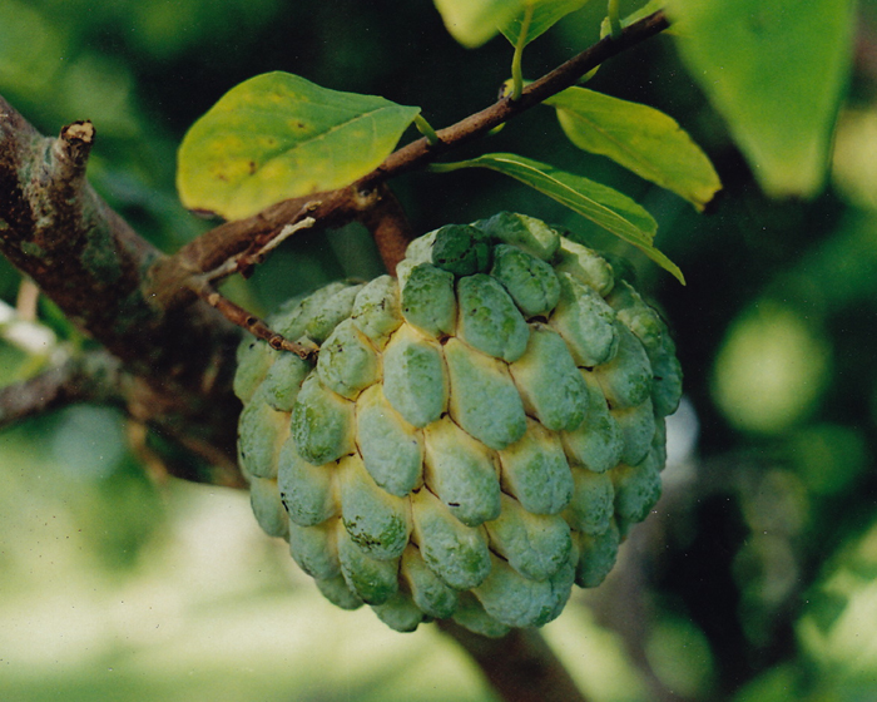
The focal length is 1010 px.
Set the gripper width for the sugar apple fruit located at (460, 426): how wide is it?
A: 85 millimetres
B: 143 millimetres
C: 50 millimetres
A
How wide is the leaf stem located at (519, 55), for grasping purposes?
2 millimetres
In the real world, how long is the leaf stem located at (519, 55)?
17 millimetres
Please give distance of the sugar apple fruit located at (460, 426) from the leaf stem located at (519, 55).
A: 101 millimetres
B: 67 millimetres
B
